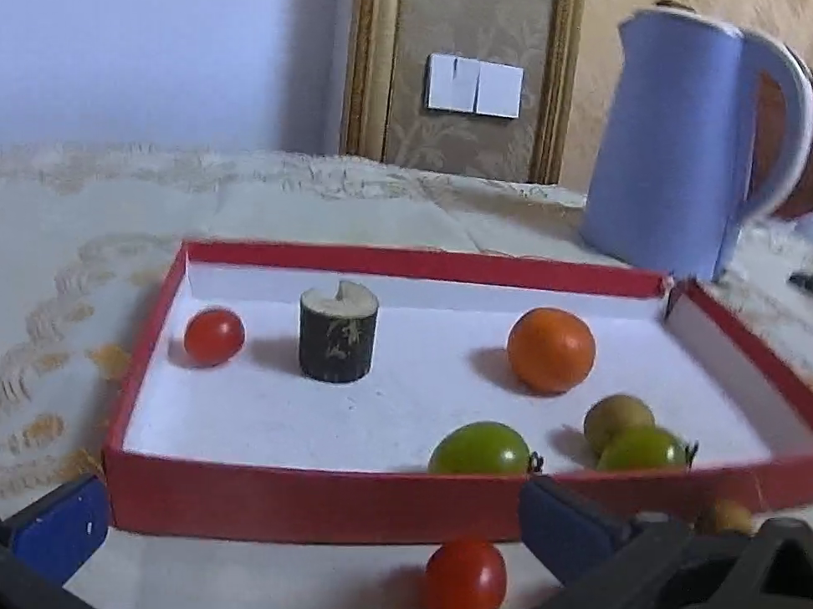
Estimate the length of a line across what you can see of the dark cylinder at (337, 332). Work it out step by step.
Actual size ~ 3.3 cm
Endpoints: (300, 331), (375, 333)
Size in pixels = sqrt((375 - 300)**2 + (333 - 331)**2) = 75 px
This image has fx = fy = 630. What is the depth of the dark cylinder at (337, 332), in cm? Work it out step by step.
Depth = focal length * actual size / size in pixels = 630 * 3.3 / 75 = 27.7 cm
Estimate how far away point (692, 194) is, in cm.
44.5
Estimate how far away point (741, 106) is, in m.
0.414
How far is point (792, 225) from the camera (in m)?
1.136
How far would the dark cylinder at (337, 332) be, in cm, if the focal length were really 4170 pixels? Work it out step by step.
Depth = focal length * actual size / size in pixels = 4170 * 3.3 / 75 = 183.5 cm
